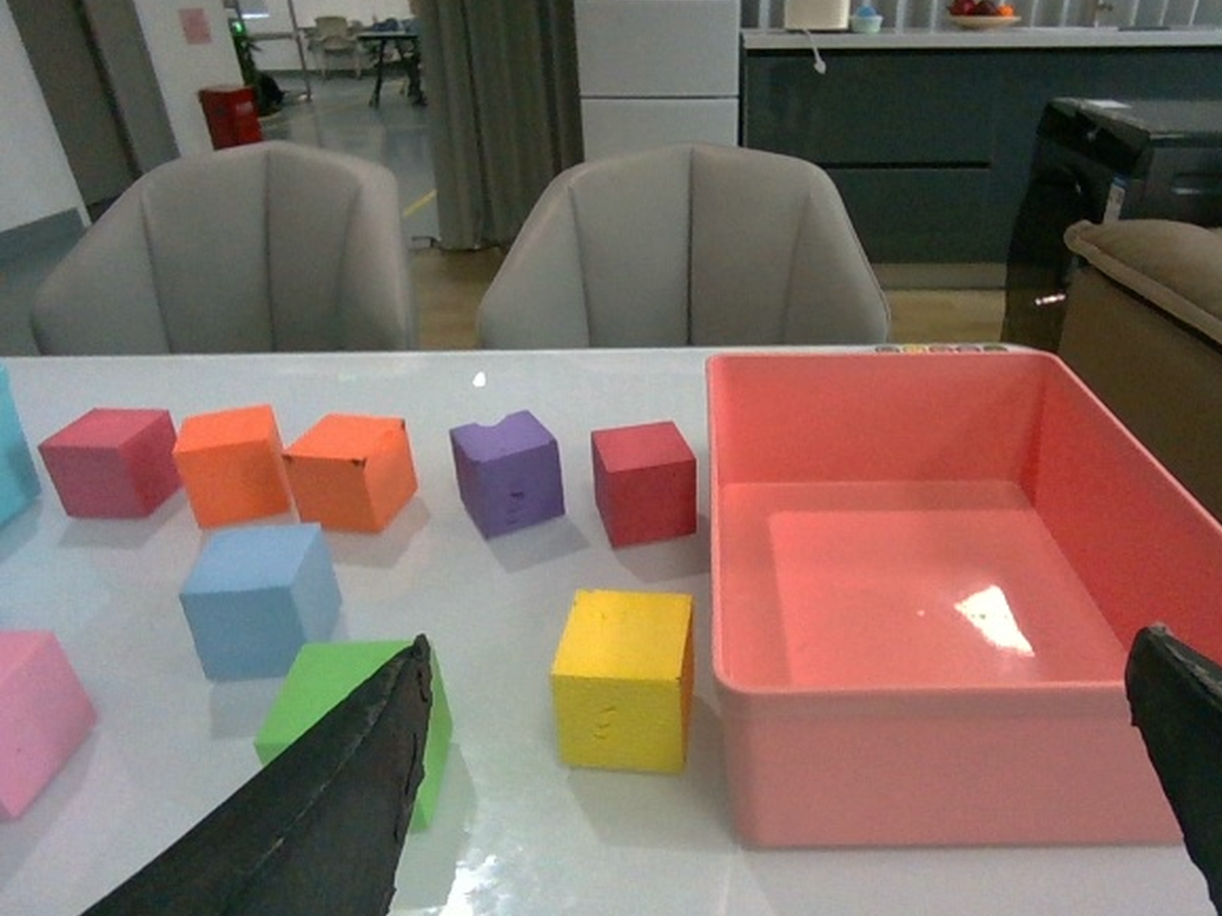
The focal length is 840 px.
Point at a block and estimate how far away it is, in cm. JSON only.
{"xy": [621, 678], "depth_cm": 37.7}
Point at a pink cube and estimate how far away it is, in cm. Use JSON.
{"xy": [110, 463], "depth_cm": 58.9}
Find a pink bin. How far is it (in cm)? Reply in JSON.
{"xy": [950, 543], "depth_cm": 56.5}
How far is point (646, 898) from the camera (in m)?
0.354
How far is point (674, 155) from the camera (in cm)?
104.1
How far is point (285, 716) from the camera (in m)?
0.359
